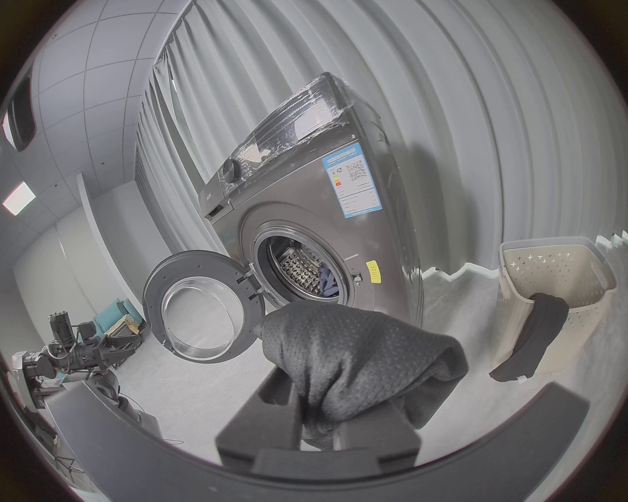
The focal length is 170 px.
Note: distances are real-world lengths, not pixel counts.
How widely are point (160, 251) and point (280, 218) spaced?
417.5 centimetres

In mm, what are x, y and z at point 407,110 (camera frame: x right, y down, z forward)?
(385, -578, 522)

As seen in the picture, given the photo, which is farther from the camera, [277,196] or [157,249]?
[157,249]

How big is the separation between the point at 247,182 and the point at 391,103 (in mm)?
729

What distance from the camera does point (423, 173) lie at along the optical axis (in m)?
0.636

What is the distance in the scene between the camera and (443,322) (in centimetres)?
58.3

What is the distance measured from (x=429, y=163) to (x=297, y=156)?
630mm

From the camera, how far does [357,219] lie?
28.8 cm

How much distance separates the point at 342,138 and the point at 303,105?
88 millimetres

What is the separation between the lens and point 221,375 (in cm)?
78.2

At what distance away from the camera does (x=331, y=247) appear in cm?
36.3

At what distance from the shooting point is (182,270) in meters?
0.470

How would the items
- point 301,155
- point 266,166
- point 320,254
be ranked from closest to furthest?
point 301,155
point 266,166
point 320,254

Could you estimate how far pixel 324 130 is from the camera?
0.225m

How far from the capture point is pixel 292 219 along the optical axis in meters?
0.376

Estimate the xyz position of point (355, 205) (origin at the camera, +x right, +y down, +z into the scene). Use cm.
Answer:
(6.9, -7.6, 27.7)

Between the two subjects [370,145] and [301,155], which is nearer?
[370,145]

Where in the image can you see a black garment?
(531, 334)
